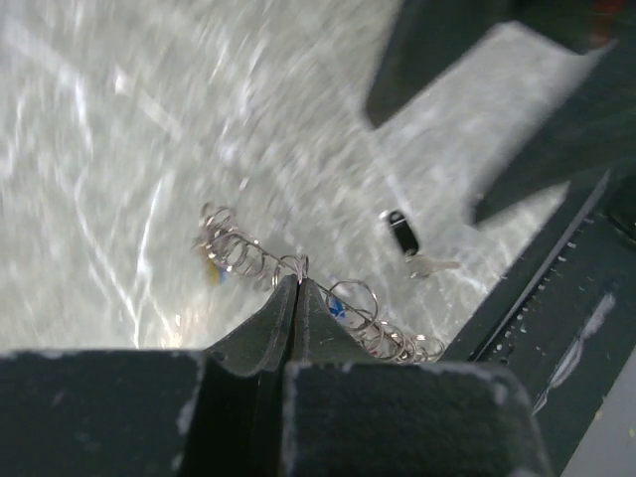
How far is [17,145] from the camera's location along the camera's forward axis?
0.36m

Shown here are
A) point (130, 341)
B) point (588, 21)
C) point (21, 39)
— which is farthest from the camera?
point (21, 39)

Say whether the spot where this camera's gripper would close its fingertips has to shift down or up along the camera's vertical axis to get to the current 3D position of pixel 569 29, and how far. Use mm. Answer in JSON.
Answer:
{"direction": "up", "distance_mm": 100}

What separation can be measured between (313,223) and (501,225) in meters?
0.20

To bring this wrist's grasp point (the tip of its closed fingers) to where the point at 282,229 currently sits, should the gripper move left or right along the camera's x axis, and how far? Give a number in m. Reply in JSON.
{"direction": "left", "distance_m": 0.027}

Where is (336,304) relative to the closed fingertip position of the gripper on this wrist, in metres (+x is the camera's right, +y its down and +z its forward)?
(0.025, 0.043, 0.221)

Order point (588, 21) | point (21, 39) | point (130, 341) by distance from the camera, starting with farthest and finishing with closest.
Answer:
1. point (21, 39)
2. point (130, 341)
3. point (588, 21)

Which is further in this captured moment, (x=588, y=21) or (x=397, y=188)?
(x=397, y=188)

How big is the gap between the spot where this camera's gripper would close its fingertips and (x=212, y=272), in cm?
23.1

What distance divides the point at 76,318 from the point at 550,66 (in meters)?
0.58

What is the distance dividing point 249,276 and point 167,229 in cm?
8.9

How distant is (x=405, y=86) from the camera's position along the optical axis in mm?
166

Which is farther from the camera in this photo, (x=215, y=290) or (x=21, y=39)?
(x=21, y=39)

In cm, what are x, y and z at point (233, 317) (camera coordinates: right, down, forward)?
(-7.7, 7.0, 35.6)

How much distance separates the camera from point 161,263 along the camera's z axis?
35.7cm

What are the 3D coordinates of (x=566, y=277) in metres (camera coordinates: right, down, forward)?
(0.264, 0.039, 0.407)

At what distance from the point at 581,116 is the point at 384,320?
0.961ft

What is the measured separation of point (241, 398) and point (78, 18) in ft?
1.60

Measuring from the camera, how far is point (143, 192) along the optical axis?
1.208ft

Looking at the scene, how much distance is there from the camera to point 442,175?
0.41 meters

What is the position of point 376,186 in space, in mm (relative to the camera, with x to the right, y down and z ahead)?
(61, -56, 401)

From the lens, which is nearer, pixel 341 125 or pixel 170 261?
pixel 170 261

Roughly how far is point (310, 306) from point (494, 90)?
1.434 ft

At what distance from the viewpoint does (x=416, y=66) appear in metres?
0.16

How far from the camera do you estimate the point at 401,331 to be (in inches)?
14.75

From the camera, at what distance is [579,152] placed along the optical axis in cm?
11.6

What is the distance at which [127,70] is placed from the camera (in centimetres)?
39.1
